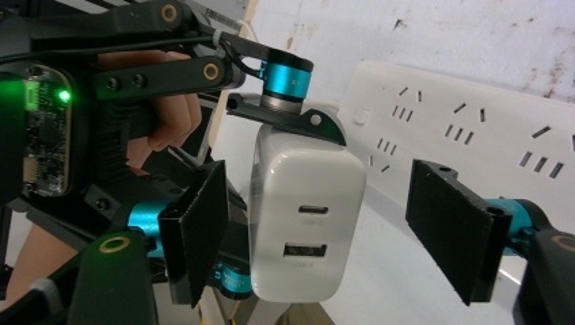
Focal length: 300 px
Range to the surface at <251, 103>?
8.8 cm.
The surface at <532, 96> is how far from the camera?
14.6 cm.
Please compute the straight-line distance between the surface at <532, 103> and the surface at <198, 263>.
17.0 cm.
What's the distance to the surface at <532, 103> from the camera position?
14.6 cm.
depth from camera for the surface at <198, 263>
7.7 cm.
depth of the surface at <164, 133>
16.5 cm.
What depth does the camera see the surface at <323, 57> at?
32.5 cm.
